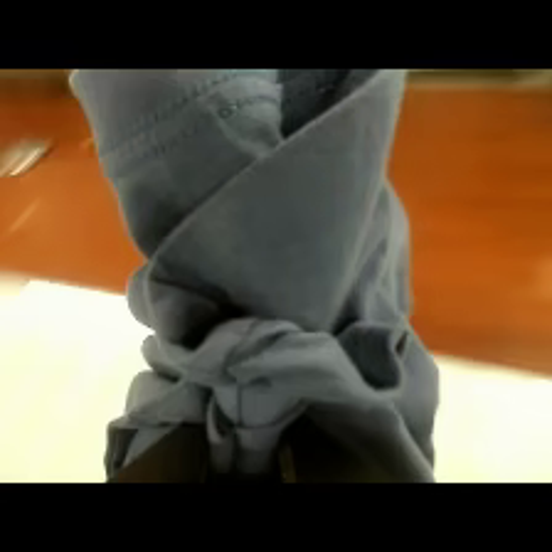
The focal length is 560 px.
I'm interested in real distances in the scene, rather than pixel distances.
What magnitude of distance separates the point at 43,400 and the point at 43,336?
0.12 meters

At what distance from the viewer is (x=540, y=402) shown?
2.229 ft

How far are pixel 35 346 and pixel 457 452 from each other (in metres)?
0.60

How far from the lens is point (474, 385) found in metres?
0.71

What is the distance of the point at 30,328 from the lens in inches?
34.30

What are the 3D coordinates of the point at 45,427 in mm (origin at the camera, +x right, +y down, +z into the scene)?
(-258, 161, 753)

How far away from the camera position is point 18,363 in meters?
0.83

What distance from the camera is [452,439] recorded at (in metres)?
0.66

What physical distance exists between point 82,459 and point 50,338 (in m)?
0.22

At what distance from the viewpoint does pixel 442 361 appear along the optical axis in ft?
2.43

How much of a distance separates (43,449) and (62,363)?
13.5cm

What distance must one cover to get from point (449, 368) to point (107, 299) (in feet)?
1.68

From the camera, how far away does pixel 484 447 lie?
645 millimetres

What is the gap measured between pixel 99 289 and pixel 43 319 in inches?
3.84

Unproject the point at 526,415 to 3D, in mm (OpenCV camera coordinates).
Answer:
(338, 128, 669)

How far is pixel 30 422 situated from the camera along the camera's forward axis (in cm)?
76.2

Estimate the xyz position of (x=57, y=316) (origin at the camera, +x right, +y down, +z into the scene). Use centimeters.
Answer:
(-28.3, 1.6, 87.9)

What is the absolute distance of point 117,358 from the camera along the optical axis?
2.652 ft
